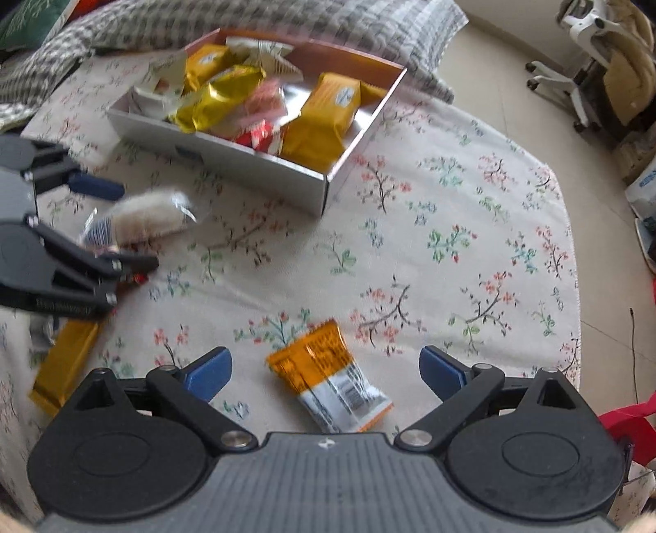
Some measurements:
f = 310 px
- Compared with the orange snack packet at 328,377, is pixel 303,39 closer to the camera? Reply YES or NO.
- NO
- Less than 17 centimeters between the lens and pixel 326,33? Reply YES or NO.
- NO
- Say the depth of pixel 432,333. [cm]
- approximately 21.1 centimeters
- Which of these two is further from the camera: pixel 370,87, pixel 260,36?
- pixel 260,36
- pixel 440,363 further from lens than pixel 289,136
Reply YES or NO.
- NO
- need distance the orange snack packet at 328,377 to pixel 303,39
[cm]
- approximately 34.7 centimeters
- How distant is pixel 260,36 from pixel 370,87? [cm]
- approximately 17.4 centimeters
